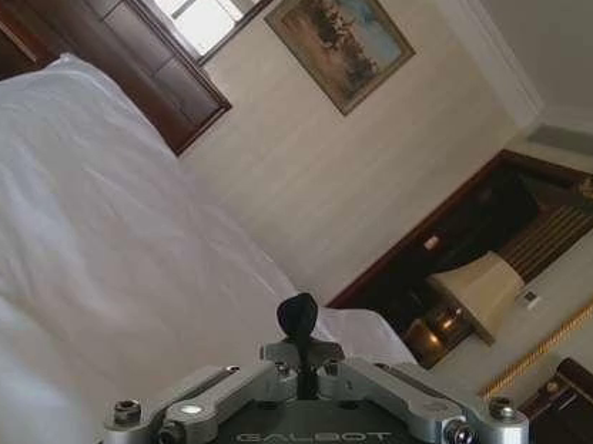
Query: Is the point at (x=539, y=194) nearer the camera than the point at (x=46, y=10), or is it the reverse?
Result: The point at (x=46, y=10)
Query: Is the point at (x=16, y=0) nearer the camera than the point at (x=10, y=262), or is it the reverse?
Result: The point at (x=10, y=262)
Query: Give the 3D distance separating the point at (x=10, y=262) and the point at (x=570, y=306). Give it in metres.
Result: 2.71 metres
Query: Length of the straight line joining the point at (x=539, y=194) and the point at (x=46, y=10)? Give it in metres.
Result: 3.11 metres
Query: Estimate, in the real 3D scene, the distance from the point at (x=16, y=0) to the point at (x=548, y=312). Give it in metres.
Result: 2.93 metres
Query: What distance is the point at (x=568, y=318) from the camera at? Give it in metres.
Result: 2.60 metres
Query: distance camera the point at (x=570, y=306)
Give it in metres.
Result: 2.64 metres
